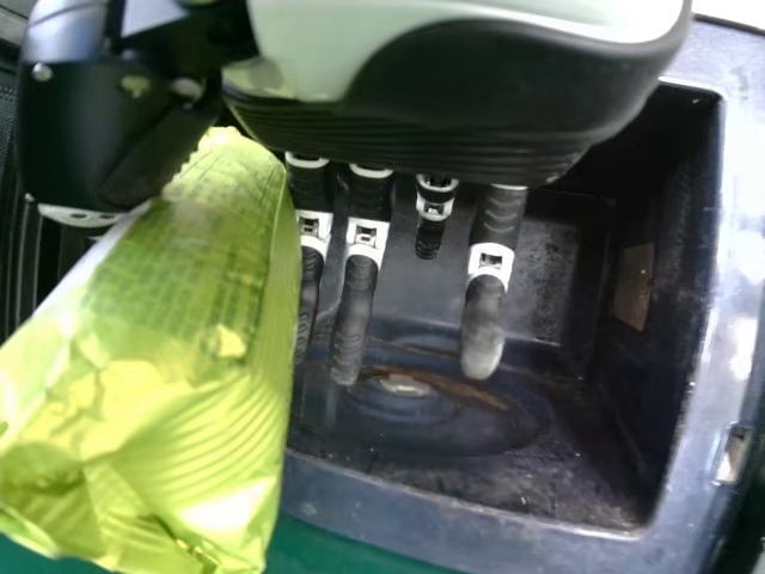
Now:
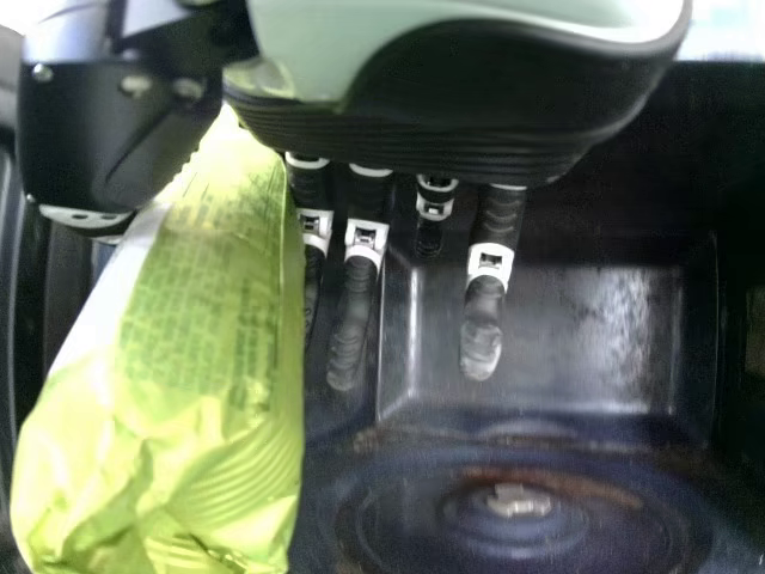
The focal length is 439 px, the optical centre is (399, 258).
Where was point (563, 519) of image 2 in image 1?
[436, 402]
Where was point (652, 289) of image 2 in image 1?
[552, 240]
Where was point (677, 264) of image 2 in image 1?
[577, 222]
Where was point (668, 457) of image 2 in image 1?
[544, 380]
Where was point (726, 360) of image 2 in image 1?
[601, 307]
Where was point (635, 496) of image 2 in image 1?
[504, 402]
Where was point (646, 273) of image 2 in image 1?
[549, 226]
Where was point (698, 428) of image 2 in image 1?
[576, 362]
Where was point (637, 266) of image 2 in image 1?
[543, 220]
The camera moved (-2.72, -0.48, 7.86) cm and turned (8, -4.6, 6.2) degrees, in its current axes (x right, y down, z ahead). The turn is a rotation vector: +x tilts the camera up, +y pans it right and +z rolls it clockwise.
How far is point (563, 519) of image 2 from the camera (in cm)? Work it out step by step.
Match in image 1: (436, 402)
Lens distortion: too large to triangulate
Depth by eye ≈ 21.6 cm
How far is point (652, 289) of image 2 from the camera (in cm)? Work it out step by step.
Match in image 1: (552, 240)
Lens distortion: too large to triangulate
Depth by eye ≈ 34.0 cm
